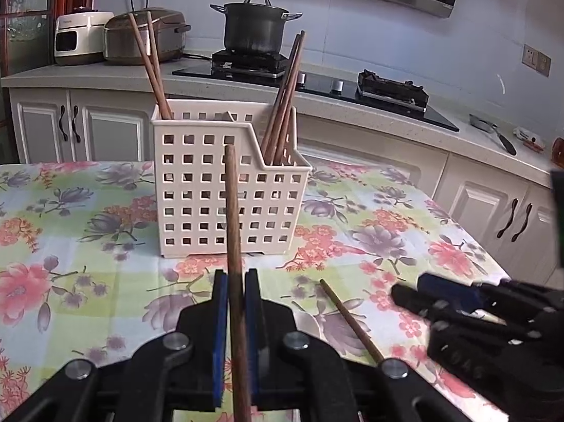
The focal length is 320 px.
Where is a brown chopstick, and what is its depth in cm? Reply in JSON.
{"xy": [164, 104], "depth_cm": 29.3}
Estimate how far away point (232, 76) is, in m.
0.84
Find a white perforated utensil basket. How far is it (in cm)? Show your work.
Pixel: (190, 171)
Edge pixels: (155, 179), (308, 173)
Size in pixels = √((308 − 155)² + (179 − 173)²) = 153 px
Real size ≈ 14.1 cm
Depth = focal length × real size / size in pixels = 320 × 14.1 / 153 = 29.5 cm
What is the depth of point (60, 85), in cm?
86.8
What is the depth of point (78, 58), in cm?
105.0
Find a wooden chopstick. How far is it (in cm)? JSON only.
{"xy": [364, 338], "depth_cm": 24.8}
